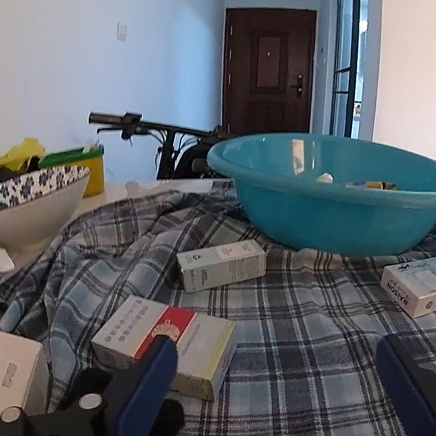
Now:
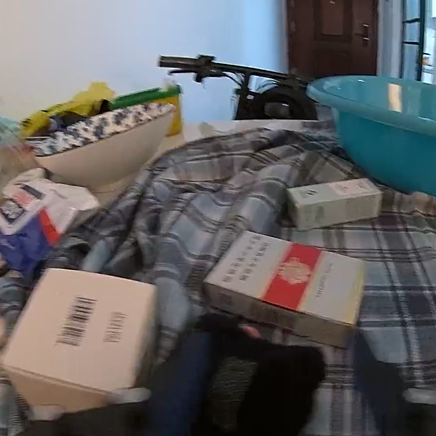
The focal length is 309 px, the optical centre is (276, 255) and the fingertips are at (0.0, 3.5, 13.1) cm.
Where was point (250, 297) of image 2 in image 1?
[126, 355]
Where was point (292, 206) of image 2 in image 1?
[179, 270]
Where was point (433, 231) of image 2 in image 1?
[319, 286]
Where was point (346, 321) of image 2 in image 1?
[205, 377]
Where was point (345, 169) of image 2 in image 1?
[240, 230]
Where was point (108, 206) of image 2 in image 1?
[27, 267]
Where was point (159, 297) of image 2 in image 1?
[51, 353]
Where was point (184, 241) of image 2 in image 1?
[76, 305]
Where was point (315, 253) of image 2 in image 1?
[188, 315]
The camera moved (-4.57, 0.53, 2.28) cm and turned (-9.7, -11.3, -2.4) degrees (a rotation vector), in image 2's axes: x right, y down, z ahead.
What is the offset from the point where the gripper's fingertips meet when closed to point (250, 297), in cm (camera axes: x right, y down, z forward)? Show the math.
Match in image 1: (126, 355)
Lens distortion: too large to triangulate
Depth by eye ≈ 17.1 cm
Right of the camera = (x − centre x) × depth ÷ focal length = (250 − 276) × 17.1 ÷ 309 = -1.4 cm
Down from the camera = (y − centre y) × depth ÷ focal length = (297 − 255) × 17.1 ÷ 309 = 2.3 cm
Offset = (right, down, depth) − fingertips = (-1.4, 2.3, 17.1) − (0.0, 3.5, 13.1) = (-1.4, -1.2, 4.0) cm
Is that point where the fingertips would close? no
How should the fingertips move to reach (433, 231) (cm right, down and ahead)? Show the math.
Match in image 1: (319, 286)
Lens distortion: too large to triangulate
Depth by eye ≈ 25.7 cm
Right of the camera ≈ 14.4 cm
Down from the camera ≈ -2.2 cm
Offset = (right, down, depth) − fingertips = (14.4, -2.2, 25.7) − (0.0, 3.5, 13.1) = (14.4, -5.7, 12.6) cm
Is that point where the fingertips would close? no
